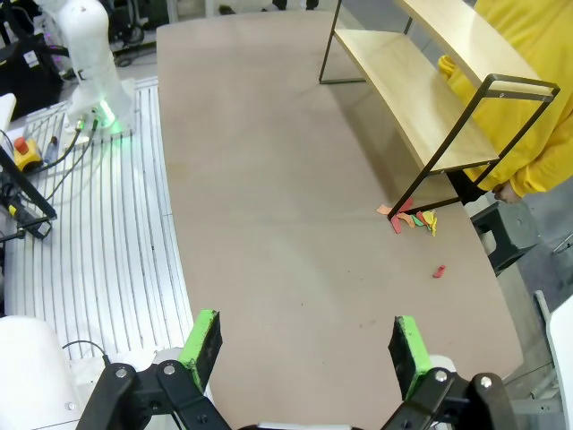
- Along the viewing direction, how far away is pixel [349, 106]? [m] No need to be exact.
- 0.70m
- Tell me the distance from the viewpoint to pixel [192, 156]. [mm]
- 656mm
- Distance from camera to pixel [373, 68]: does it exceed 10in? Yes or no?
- yes
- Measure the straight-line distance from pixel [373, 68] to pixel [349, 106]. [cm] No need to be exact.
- 18cm
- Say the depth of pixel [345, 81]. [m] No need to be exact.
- 0.74m
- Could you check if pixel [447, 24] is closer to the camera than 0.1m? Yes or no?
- no
